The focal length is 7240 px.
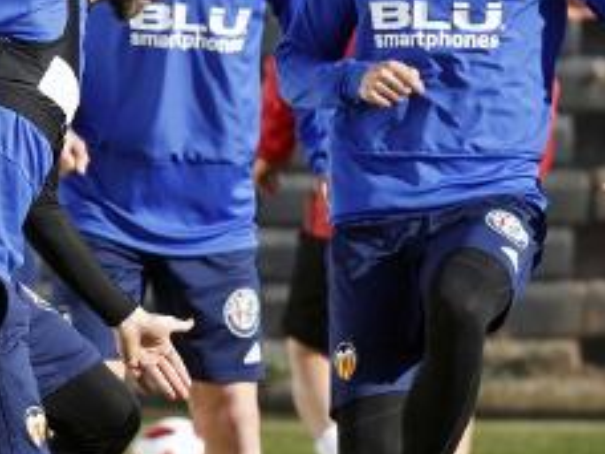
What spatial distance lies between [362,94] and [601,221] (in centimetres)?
1885

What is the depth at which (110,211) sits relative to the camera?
17209 millimetres

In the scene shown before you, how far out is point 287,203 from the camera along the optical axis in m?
34.0

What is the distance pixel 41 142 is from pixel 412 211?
2.07 m

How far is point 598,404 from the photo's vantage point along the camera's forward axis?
3398 centimetres

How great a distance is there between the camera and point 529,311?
33989 millimetres

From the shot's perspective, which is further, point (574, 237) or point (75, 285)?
point (574, 237)

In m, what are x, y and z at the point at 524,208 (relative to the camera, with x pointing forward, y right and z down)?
(15.47, 0.47, -0.04)

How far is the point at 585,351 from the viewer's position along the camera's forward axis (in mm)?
34204

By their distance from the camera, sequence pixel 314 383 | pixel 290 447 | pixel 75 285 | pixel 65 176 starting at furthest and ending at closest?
pixel 290 447
pixel 314 383
pixel 65 176
pixel 75 285

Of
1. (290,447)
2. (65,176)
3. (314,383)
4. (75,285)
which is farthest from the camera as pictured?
(290,447)

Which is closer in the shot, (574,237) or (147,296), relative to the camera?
(147,296)

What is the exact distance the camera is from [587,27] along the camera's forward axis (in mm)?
33838

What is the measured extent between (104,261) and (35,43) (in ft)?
12.3

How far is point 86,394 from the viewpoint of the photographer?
14.0m

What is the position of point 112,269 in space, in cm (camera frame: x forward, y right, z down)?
(1713, -45, 10)

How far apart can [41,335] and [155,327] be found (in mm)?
224

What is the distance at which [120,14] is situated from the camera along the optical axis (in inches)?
550

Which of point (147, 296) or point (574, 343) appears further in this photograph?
point (574, 343)

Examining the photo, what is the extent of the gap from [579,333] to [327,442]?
11805 millimetres

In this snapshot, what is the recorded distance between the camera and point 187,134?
17.2 m

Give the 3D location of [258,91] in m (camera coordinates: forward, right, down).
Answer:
(17.60, -0.11, -0.33)

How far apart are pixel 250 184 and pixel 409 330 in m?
2.13
